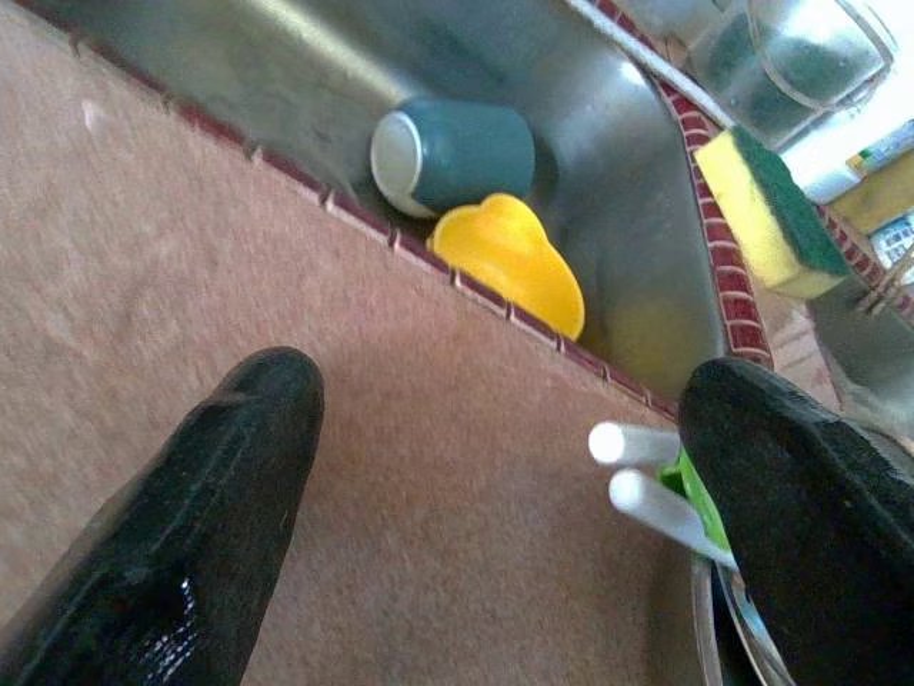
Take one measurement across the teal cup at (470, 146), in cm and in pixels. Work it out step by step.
True span ≈ 11.6 cm
Edge pixels: (371, 170), (530, 133)
Span in the image = √((530 - 371)² + (170 - 133)²) = 163 px
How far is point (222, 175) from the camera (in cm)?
13.1
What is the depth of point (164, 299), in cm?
11.0
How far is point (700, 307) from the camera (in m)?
0.311
